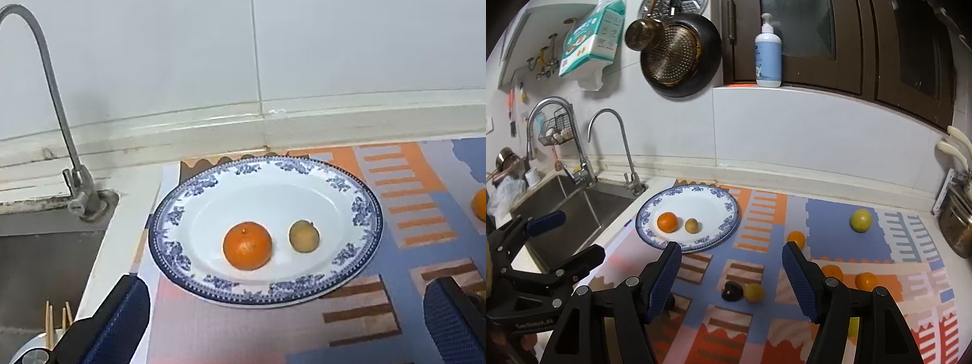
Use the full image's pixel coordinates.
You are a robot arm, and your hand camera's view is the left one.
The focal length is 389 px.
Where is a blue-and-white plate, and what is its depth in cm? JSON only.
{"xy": [356, 246], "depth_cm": 32.2}
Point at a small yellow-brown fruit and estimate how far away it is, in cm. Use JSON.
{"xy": [305, 236], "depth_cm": 32.2}
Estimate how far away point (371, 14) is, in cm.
43.2
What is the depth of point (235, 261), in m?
0.306
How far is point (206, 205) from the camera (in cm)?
39.3
